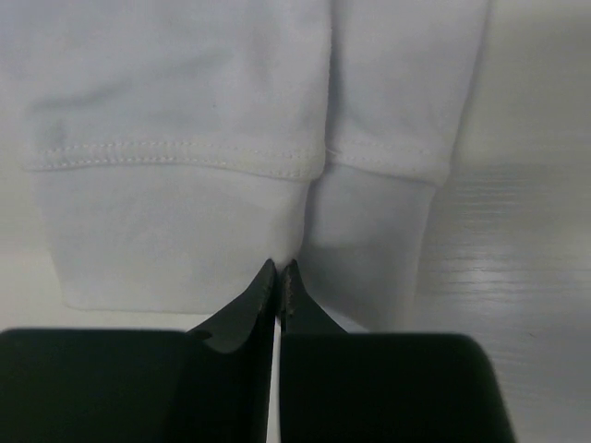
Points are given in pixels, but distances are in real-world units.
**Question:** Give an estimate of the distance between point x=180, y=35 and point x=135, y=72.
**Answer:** 25 millimeters

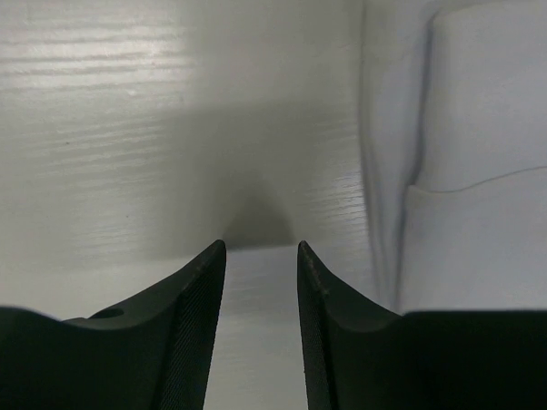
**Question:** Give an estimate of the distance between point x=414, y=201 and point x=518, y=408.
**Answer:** 138 millimeters

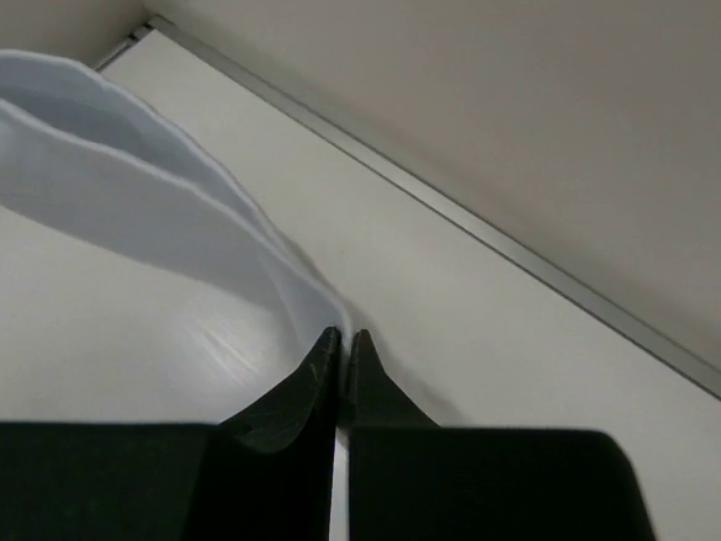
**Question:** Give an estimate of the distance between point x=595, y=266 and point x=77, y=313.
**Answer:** 559 millimeters

